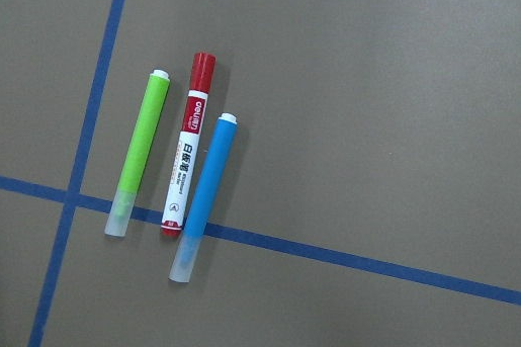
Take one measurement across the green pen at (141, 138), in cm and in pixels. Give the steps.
Real span ≈ 13.4 cm
Edge pixels: (113, 235), (162, 71)
Span in the image = √((162 − 113)² + (235 − 71)²) = 171 px
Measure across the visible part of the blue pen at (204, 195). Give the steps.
Real span ≈ 13.3 cm
Edge pixels: (178, 281), (230, 115)
Span in the image = √((230 − 178)² + (281 − 115)²) = 174 px
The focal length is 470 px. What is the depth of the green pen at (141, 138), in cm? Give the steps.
Distance = focal length × real span ÷ span in the image = 470 × 13.4 ÷ 171 = 36.8 cm
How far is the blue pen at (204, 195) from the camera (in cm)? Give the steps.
Distance = focal length × real span ÷ span in the image = 470 × 13.3 ÷ 174 = 35.9 cm
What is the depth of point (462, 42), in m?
0.372
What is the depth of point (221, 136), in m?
0.360
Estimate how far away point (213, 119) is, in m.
0.375
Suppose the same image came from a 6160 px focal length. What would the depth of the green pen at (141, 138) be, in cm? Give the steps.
Distance = focal length × real span ÷ span in the image = 6160 × 13.4 ÷ 171 = 482.7 cm
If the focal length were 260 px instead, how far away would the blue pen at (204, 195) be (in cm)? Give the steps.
Distance = focal length × real span ÷ span in the image = 260 × 13.3 ÷ 174 = 19.9 cm
